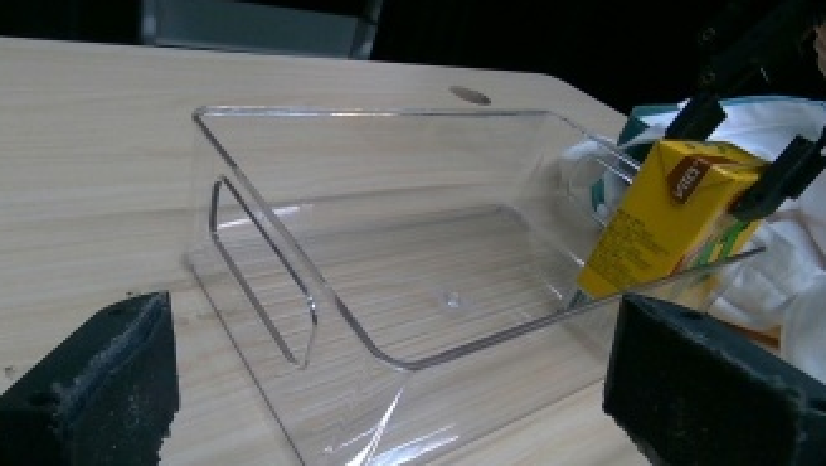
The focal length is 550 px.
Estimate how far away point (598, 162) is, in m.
0.37
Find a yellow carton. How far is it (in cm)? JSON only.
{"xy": [673, 230], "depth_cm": 25.4}
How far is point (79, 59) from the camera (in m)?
0.43
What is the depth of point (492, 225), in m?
0.39
